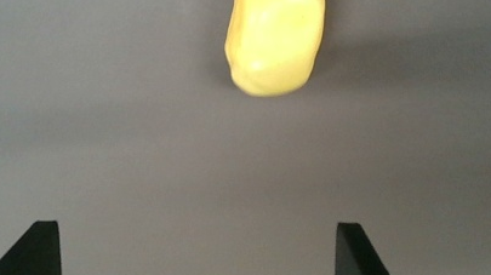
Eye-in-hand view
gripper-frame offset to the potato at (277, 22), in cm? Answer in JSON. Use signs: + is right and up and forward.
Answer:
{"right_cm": 3.7, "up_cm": 8.3, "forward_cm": 10.7}
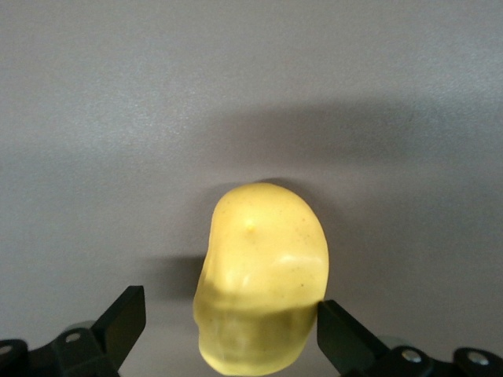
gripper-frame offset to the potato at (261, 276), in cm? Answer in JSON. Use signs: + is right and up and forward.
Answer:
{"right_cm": 1.4, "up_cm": 2.8, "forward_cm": -3.1}
